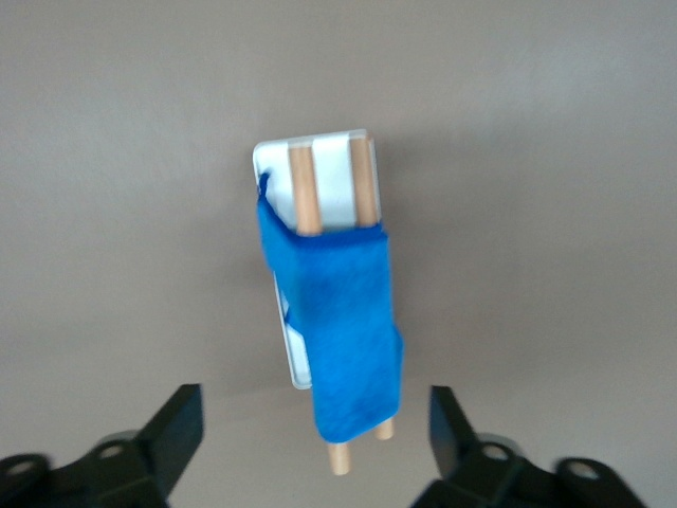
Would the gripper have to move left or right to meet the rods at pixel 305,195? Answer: To center on the rods at pixel 305,195, the arm must translate left.
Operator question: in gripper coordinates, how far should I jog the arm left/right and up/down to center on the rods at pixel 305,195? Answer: The sideways and vertical offset from the gripper's axis to the rods at pixel 305,195 is 0.5 inches left and 3.6 inches up.
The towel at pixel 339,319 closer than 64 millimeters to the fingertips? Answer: No
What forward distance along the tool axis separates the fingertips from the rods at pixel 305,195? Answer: The axial distance from the jaws to the rods at pixel 305,195 is 3.5 inches.
